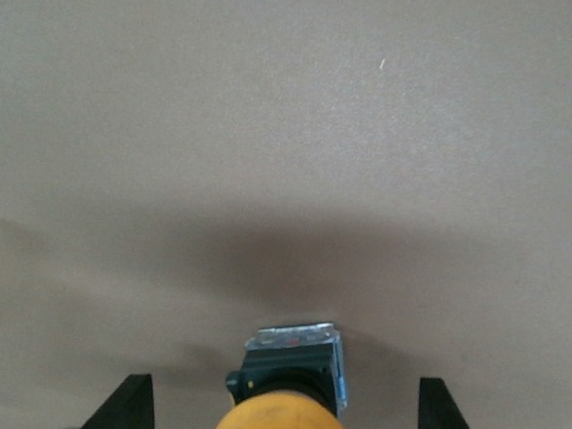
In camera coordinates, the spot at pixel 160,411 has a depth of 20.6 centimeters.
In camera coordinates, the spot at pixel 322,149 has a depth of 19.1 centimeters.
In camera coordinates, the spot at pixel 177,149 has a depth of 19.6 centimeters.
In camera coordinates, the spot at pixel 330,253 has a depth of 19.4 centimeters.
In camera coordinates, the spot at pixel 61,171 has a depth of 20.2 centimeters.
In camera coordinates, the spot at pixel 485,35 has a depth of 18.1 centimeters.
The spot at pixel 129,83 appears at a camera distance of 19.6 centimeters.
